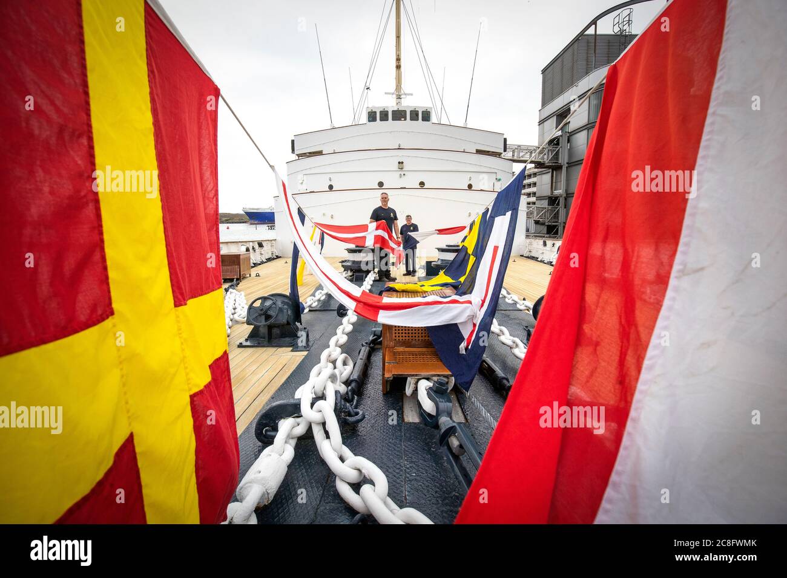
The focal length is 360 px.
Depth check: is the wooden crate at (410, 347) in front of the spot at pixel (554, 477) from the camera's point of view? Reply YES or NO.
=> NO
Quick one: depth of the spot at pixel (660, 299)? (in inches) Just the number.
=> 64.5
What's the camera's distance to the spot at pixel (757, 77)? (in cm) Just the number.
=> 144.2
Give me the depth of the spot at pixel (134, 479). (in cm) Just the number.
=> 157.4
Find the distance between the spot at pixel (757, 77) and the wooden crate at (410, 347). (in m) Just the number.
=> 2.950
